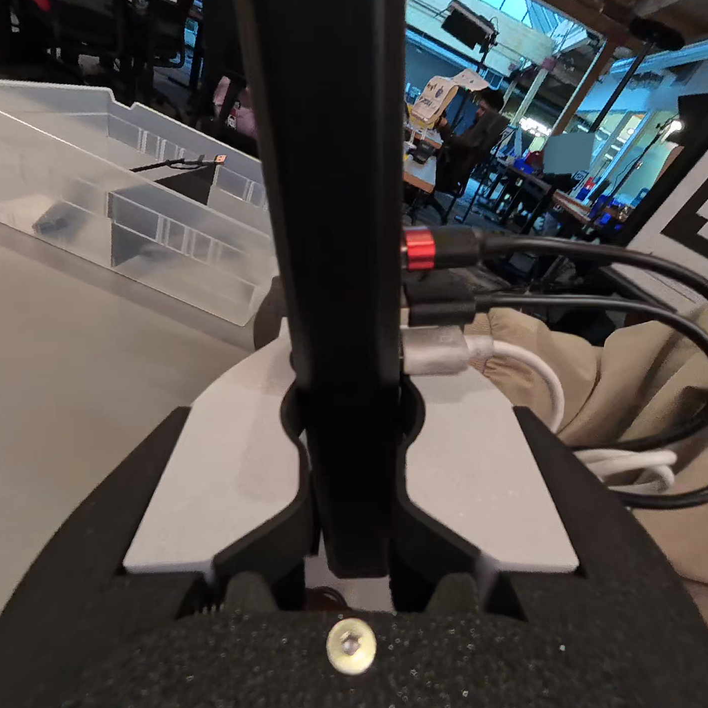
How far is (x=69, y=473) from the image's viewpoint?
0.225 metres

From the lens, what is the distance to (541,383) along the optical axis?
332mm

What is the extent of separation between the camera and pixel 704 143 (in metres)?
0.512

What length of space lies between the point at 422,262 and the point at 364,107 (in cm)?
3.9

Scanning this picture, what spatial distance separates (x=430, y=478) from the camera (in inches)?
2.95

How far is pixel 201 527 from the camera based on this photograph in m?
0.066

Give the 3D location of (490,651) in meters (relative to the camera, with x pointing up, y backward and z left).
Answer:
(-0.036, -0.047, -0.017)

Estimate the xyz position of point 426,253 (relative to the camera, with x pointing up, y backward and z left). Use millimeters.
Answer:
(20, -81, -15)

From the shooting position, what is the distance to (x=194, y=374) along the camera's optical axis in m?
0.320

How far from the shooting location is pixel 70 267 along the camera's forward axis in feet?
1.210

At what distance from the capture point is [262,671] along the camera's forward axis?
46 mm

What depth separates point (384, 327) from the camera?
0.258ft

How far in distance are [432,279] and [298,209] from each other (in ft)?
0.135

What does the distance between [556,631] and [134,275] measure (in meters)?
0.420

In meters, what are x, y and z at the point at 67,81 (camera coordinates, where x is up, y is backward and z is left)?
(1.775, -2.714, 1.861)

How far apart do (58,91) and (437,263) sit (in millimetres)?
526

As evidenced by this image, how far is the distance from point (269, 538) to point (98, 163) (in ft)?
1.205
